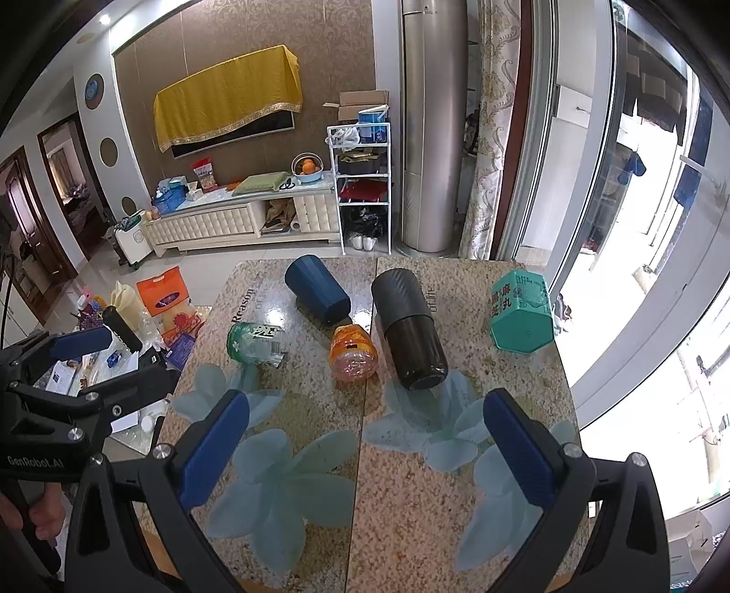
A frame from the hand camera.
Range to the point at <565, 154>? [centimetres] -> 107.3 cm.
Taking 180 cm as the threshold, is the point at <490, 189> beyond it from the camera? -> No.
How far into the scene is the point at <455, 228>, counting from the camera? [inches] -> 68.2 in.
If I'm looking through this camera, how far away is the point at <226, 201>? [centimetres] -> 166.3 cm.
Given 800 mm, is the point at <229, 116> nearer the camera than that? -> No.
